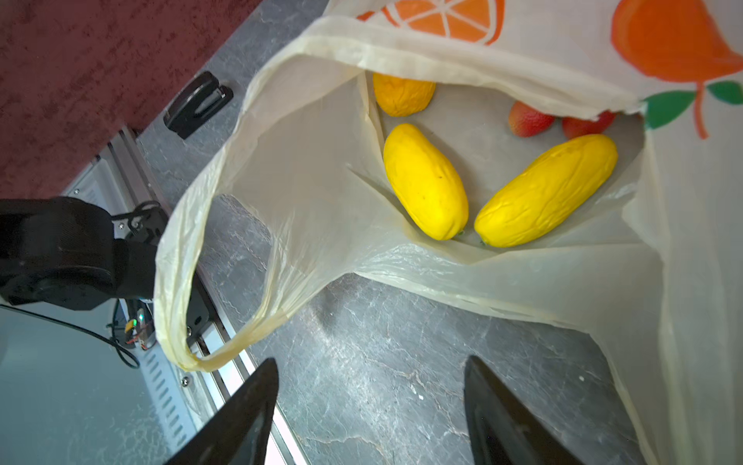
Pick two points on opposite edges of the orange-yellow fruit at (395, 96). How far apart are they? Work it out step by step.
Actual span ≈ 6.1 cm
Opposite edges: (374, 93), (430, 102)
Span in the image = √((430 - 374)² + (102 - 93)²) = 57 px
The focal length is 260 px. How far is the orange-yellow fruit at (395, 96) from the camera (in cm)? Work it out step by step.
Distance = focal length · actual span / span in the image = 260 · 6.1 / 57 = 27.8 cm
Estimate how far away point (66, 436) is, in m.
0.330
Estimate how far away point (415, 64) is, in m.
0.109
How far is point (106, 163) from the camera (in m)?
0.461
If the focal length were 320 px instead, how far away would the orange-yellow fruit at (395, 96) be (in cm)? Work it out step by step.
Distance = focal length · actual span / span in the image = 320 · 6.1 / 57 = 34.2 cm
